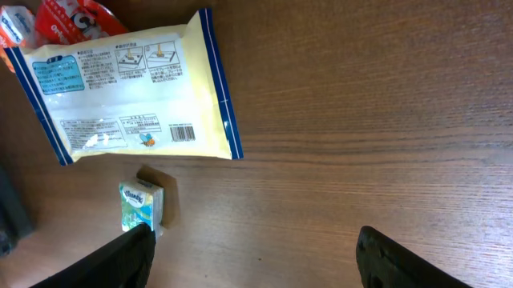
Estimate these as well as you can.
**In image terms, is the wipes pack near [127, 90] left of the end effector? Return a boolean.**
true

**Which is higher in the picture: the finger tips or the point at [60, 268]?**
The finger tips.

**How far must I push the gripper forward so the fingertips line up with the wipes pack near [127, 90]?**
Approximately 0.169 meters.

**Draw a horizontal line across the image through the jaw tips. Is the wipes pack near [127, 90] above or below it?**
Above.

